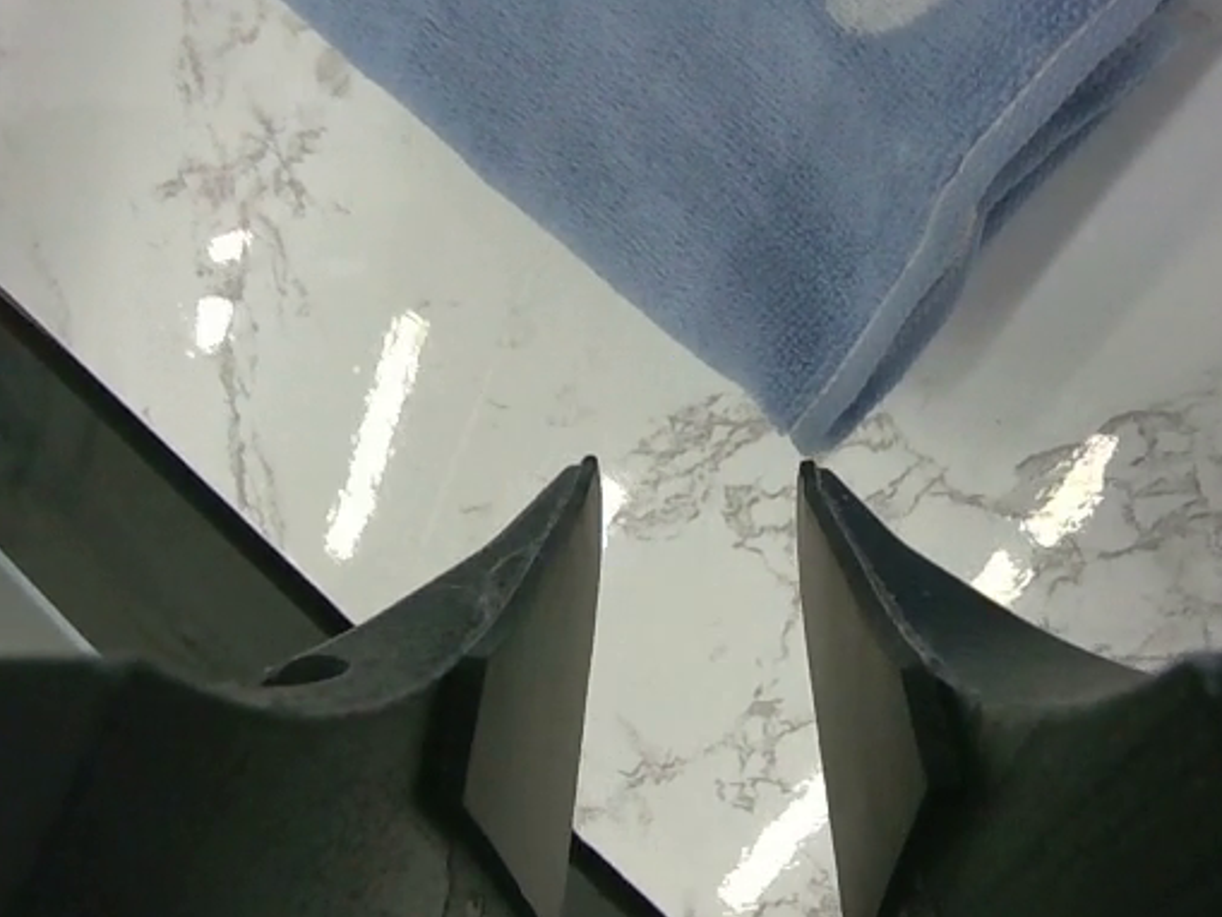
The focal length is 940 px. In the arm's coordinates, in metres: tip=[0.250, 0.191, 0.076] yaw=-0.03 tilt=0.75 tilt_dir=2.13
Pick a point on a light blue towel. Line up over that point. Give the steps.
Light blue towel: at (764, 32)
Where the gripper would land: (785, 420)
Error right in the image ≈ -0.010 m
Error up in the image ≈ 0.072 m
Image right, in the arm's axes = (cos(yaw), sin(yaw)) = (cos(-0.03), sin(-0.03)) = (1.000, -0.030)
Image up, in the arm's axes = (-sin(yaw), cos(yaw)) = (0.030, 1.000)
Move = error right · image right + error up · image up = -0.010 · (1.000, -0.030) + 0.072 · (0.030, 1.000) = (-0.008, 0.072) m
Goal = tip + move = (0.250, 0.191) + (-0.008, 0.072) = (0.242, 0.263) m
Distance to move = √((-0.008)² + 0.072²) = 0.072 m
Lined up to begin with (within 0.02 m)? 0.072 ≥ 0.02, so no
